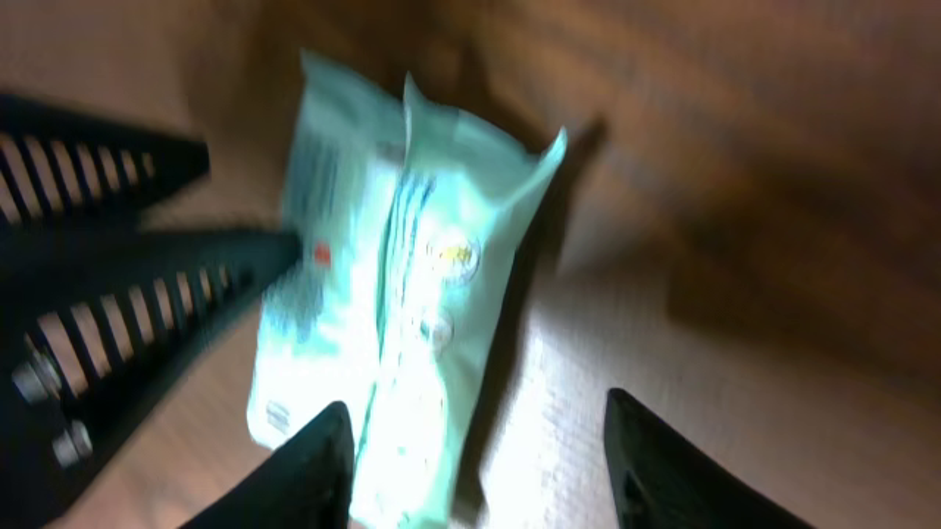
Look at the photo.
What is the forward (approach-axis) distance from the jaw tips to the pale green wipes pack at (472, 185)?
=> Around 0.032 m forward.
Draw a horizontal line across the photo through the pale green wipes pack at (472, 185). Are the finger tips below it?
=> Yes.
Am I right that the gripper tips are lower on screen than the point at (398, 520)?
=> No.
